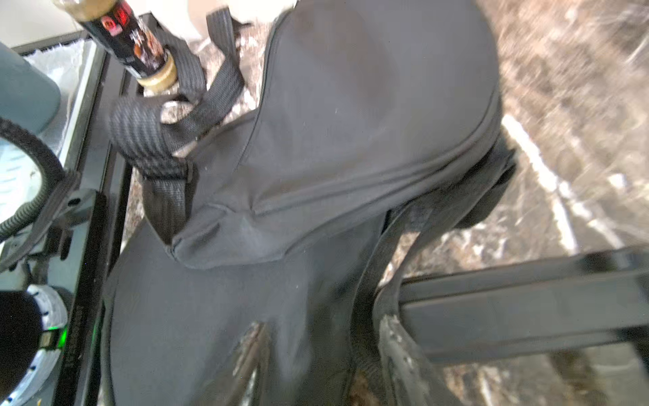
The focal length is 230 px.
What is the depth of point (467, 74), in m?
0.153
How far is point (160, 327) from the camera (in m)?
0.130
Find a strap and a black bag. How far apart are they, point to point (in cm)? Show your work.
Strap: pixel (485, 175), depth: about 13.0 cm
Black bag: pixel (368, 151), depth: about 14.0 cm
Gap across the image: about 6.7 cm
Depth gap = 14.0 - 13.0 = 1.0 cm
Straight-line distance = sqrt(gap across the image^2 + depth gap^2) = sqrt(6.7^2 + 1.0^2) = 6.8 cm
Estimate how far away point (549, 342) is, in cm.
9.2
